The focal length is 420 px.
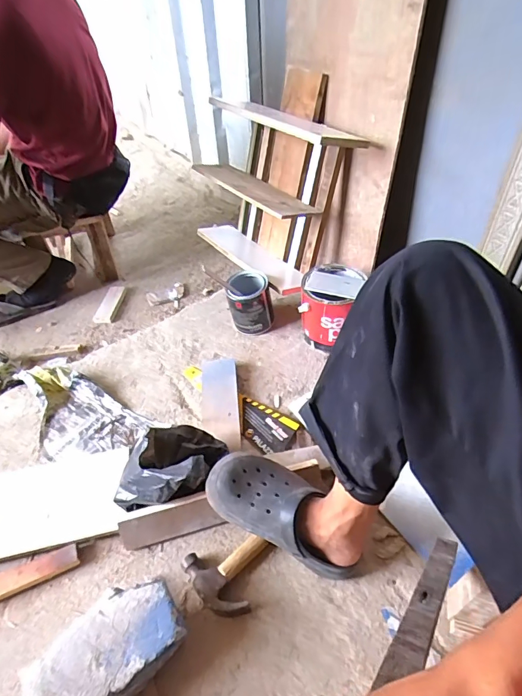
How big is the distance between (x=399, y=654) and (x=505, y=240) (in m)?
0.731

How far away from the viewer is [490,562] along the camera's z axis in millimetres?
452

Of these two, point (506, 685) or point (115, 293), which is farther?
point (115, 293)

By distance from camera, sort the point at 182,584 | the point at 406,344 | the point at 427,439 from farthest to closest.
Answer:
the point at 182,584 > the point at 427,439 > the point at 406,344

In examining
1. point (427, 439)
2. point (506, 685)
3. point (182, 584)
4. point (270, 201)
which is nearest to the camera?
point (506, 685)

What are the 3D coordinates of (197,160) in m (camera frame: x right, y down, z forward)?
(-0.278, -0.815, 1.842)

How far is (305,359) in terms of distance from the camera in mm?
1031

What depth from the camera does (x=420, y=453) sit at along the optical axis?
1.512ft

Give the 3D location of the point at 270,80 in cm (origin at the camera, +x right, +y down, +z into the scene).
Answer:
(2.5, -72.4, 114.9)

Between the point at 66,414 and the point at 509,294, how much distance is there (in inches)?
34.97

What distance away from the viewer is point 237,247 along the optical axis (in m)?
1.204

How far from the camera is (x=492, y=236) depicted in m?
0.823

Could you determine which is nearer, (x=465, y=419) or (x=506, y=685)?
(x=506, y=685)

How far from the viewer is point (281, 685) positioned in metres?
0.599

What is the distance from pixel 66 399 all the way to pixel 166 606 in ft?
1.783

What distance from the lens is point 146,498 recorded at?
0.722m

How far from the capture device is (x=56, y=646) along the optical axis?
1.884ft

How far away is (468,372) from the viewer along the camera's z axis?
1.324ft

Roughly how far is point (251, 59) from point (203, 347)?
83.6cm

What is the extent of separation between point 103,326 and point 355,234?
728 millimetres

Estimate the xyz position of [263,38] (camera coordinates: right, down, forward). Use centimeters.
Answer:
(0.5, -81.2, 111.5)

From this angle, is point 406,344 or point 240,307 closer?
point 406,344

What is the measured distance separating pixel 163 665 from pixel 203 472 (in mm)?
275
